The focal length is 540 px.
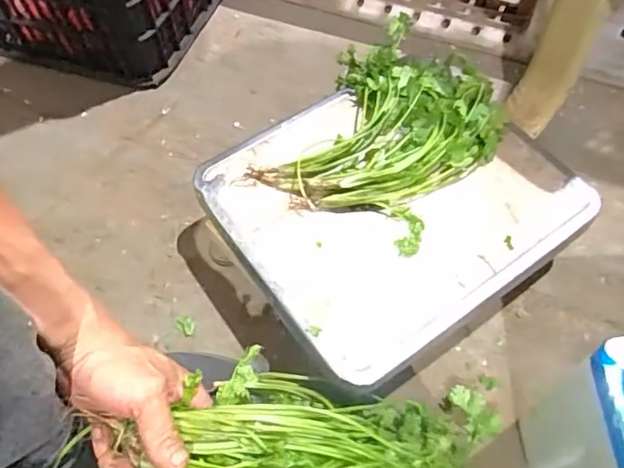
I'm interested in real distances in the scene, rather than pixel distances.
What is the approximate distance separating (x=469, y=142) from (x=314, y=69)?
1.074 feet

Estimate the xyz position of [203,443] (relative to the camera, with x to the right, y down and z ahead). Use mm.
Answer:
(-75, 146, 376)

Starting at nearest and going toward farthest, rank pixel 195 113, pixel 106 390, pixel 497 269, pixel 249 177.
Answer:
pixel 106 390, pixel 497 269, pixel 249 177, pixel 195 113

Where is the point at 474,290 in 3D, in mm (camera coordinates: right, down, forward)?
(153, 53, 506)

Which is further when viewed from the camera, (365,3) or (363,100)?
(365,3)

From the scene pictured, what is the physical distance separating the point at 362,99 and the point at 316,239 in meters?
0.191

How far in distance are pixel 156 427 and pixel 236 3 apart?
74.2 cm

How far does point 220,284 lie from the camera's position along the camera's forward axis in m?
0.621

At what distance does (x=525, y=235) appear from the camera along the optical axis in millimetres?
529

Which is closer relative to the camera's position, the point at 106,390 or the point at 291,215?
the point at 106,390

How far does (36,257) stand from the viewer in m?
0.357

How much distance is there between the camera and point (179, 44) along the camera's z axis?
822 millimetres

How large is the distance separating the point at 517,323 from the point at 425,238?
155 millimetres

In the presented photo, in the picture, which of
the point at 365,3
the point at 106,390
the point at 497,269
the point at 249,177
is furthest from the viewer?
the point at 365,3

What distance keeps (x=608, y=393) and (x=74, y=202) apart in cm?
61.8

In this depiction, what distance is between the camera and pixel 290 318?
0.495m

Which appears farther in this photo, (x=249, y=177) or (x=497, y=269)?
(x=249, y=177)

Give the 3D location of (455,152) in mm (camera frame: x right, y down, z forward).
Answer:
(148, -84, 556)

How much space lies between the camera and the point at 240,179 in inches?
22.58

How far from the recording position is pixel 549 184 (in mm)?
566

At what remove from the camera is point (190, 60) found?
2.698ft

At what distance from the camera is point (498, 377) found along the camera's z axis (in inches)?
21.72

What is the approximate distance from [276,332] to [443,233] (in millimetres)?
206
